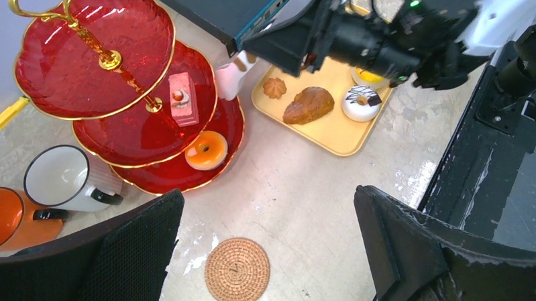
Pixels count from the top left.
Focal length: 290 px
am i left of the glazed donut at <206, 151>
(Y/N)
N
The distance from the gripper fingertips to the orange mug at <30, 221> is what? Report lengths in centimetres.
The gap between the jaw tips and the orange mug at <30, 221> is about 43.8 cm.
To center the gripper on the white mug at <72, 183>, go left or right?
For alignment with the white mug at <72, 183>, the direction of travel is left.
